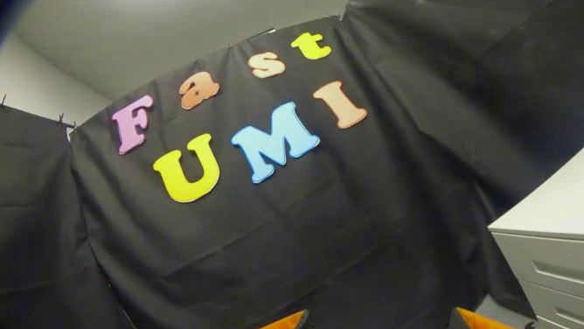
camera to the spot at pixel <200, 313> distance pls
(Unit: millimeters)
949 millimeters

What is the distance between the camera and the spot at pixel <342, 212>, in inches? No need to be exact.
43 inches

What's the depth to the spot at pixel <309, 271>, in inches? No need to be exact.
40 inches

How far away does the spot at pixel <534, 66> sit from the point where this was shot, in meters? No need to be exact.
0.58 meters

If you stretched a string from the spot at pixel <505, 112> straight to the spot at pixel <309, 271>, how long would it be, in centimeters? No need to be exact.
97 centimeters

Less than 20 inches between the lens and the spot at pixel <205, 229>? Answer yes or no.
no

